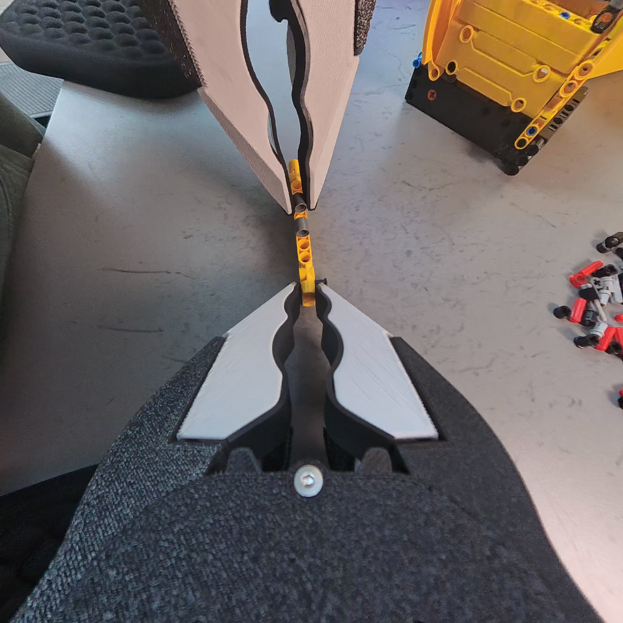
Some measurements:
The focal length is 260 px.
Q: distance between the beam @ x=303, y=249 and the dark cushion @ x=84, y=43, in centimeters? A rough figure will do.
24

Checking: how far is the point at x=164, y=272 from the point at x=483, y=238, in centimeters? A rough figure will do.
21

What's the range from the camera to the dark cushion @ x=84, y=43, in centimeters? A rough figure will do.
20

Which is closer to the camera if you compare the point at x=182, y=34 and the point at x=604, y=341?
point at x=182, y=34

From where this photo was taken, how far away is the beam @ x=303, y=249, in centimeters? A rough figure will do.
14

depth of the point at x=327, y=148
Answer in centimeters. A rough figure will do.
12

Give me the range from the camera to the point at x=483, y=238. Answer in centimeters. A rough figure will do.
17

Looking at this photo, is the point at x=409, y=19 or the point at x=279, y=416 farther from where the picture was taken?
point at x=409, y=19

